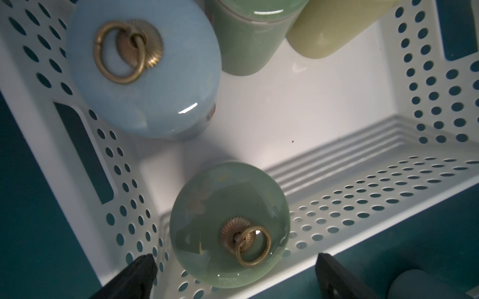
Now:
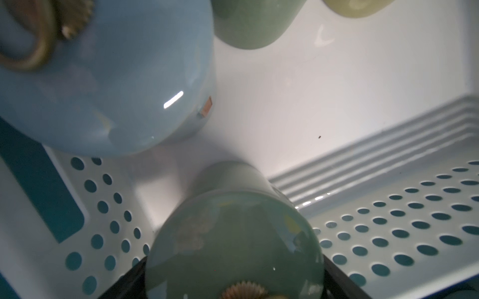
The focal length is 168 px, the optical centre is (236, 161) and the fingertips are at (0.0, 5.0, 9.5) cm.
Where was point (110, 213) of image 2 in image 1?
[130, 193]
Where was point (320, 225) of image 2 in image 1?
[295, 209]
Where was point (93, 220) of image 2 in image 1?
[120, 195]
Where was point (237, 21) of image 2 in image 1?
[233, 58]
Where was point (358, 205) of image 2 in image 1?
[323, 194]
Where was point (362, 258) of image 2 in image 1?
[322, 225]
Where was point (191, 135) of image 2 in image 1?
[193, 137]
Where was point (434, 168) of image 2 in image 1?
[376, 167]
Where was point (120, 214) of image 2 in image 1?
[136, 196]
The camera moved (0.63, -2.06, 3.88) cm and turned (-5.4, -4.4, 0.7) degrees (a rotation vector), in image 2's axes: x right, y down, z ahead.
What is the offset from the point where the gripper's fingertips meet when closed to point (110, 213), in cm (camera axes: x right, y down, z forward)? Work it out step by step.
Same point in image 1: (130, 193)
Lens distortion: small
Corrected for the turn = (130, 193) rotated by (5.4, 4.4, -0.7) degrees = (149, 177)
Parallax in x = 149 - 110 = 39 px
Pixels from centre = 149 - 236 = -87 px
Depth = (focal length × move right - pixels from centre × move ahead) / parallax = (168 × 0.63 - (-87) × 3.88) / 39 = (105.84 - (-337.56)) / 39 = 443.4 / 39 = 11.4 cm
Right of the camera ≈ -8.6 cm
Down from the camera ≈ 3.3 cm
Offset = (right, down, depth) - fingertips = (-8.6, 3.3, 11.4) - (0.0, 5.0, 9.5) = (-8.6, -1.7, 1.9) cm
Is that point where the fingertips would close? no
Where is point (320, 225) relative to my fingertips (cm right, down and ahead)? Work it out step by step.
Same point in image 1: (295, 209)
Lens distortion: small
Corrected for the turn = (295, 209) rotated by (5.4, 4.4, -0.7) degrees = (309, 193)
Parallax in y = 193 - 225 = -32 px
Pixels from centre = 193 - 161 = 32 px
Depth = (focal length × move down - pixels from centre × move ahead) / parallax = (168 × (-2.06) - 32 × 3.88) / (-32) = (-346.08 - 124.16) / (-32) = -470.24 / (-32) = 14.7 cm
Right of the camera ≈ 7.4 cm
Down from the camera ≈ 5.3 cm
Offset = (right, down, depth) - fingertips = (7.4, 5.3, 14.7) - (0.0, 5.0, 9.5) = (7.4, 0.3, 5.2) cm
Is that point where the fingertips would close? no
